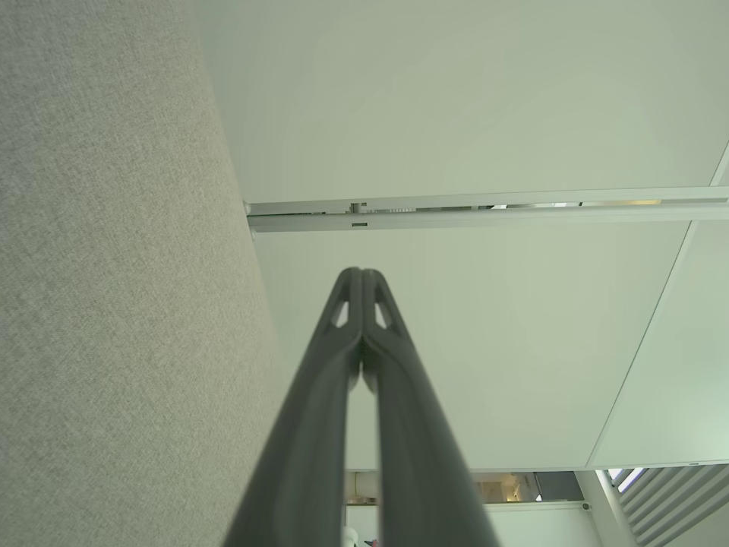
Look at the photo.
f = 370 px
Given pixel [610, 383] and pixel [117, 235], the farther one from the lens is pixel [610, 383].
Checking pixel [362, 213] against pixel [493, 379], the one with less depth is pixel [362, 213].
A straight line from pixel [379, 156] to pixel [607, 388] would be 97.8 cm long.
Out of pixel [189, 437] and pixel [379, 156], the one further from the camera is pixel [379, 156].
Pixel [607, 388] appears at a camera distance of 112.5 cm.
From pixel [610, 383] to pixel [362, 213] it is 90.8 cm.
